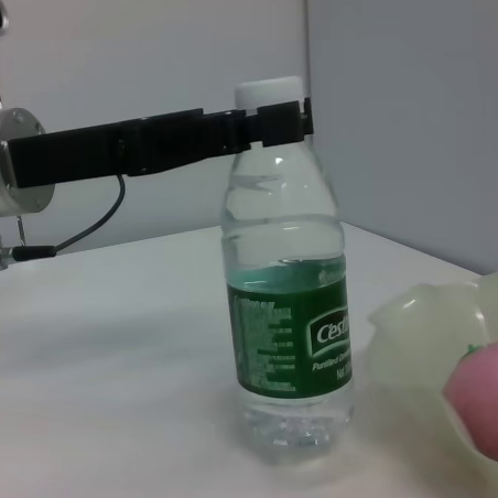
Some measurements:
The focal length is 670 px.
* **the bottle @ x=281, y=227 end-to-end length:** 6.4 in
